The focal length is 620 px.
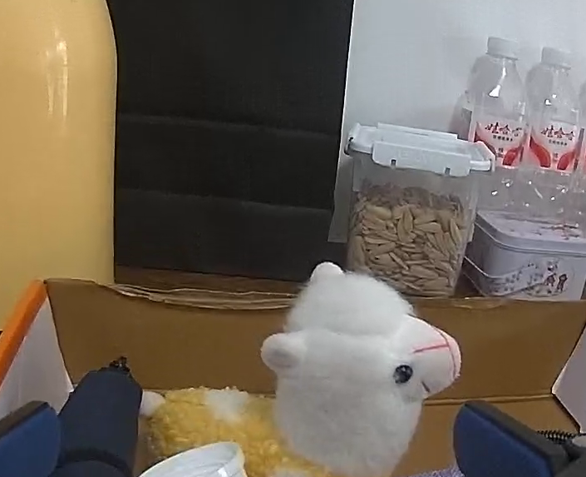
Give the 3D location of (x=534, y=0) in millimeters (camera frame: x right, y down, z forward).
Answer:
(249, -243, 570)

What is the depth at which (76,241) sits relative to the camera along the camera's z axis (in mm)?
390

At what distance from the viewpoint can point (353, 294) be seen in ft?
0.683

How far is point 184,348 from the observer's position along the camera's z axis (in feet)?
1.055

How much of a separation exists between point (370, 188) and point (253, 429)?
0.982 ft

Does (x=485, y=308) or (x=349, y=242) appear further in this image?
(x=349, y=242)

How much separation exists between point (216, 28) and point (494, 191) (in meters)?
0.297

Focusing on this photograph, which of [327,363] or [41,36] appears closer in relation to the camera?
[327,363]

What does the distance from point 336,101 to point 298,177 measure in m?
0.068

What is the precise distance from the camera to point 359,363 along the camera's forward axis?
0.199 m

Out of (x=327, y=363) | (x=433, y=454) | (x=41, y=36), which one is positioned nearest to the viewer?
(x=327, y=363)

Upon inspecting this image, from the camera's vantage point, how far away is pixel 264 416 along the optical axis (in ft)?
0.767

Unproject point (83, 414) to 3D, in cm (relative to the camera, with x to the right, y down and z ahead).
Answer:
(-7.5, 6.4, 21.0)

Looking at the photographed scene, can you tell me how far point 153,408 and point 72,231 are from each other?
0.183 metres

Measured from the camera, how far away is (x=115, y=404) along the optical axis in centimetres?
21.9

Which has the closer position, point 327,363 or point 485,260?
point 327,363

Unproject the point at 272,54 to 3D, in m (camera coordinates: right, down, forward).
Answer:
(-0.015, -0.144, 0.472)

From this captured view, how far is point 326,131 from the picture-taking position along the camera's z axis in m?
0.489

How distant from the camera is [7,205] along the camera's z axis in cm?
35.2

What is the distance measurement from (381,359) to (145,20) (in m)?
0.373

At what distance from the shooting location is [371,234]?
50.6 centimetres

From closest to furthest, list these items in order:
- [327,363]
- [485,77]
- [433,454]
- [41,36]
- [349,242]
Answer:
[327,363] < [433,454] < [41,36] < [349,242] < [485,77]

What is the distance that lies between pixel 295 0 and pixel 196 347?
0.923 feet
